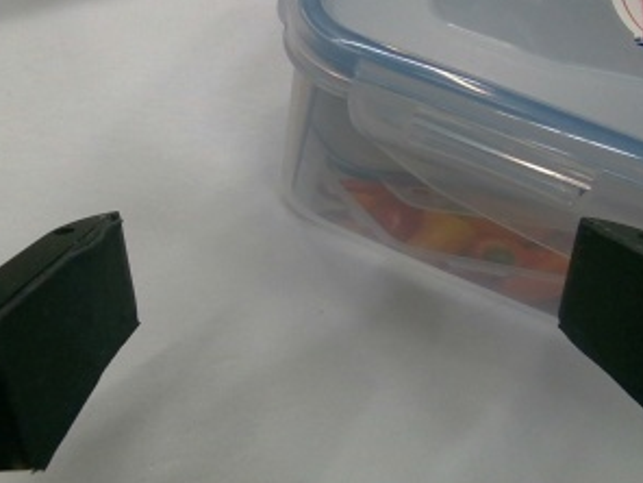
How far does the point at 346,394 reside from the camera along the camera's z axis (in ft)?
0.40

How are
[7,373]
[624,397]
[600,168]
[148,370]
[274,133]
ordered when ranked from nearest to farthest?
[7,373]
[600,168]
[148,370]
[624,397]
[274,133]

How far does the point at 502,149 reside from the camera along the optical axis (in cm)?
9.7

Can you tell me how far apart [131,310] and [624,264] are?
0.287 ft

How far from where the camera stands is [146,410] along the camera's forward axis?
0.11 metres

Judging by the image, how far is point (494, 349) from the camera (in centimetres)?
13.8

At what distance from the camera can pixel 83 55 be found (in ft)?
0.57

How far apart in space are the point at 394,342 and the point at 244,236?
0.05m

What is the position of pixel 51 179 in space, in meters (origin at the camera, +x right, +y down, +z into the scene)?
(-0.082, -0.019, 0.142)

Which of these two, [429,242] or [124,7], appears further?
[124,7]

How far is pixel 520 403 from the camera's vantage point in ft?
0.43

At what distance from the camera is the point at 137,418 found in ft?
0.36

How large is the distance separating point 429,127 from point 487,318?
0.07 meters

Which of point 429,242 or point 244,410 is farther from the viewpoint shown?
point 429,242

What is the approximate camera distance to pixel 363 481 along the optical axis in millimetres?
111

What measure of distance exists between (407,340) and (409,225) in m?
0.03

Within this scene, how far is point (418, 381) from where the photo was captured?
128 millimetres

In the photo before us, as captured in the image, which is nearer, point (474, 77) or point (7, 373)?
point (7, 373)

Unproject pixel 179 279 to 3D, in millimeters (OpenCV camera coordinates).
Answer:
(-40, 11, 131)

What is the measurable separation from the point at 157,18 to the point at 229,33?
0.03 m

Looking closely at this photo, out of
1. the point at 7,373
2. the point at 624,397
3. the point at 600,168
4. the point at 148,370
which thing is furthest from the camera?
the point at 624,397

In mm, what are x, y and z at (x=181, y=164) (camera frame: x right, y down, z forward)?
(-46, -25, 154)

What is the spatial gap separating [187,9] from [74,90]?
6.5cm
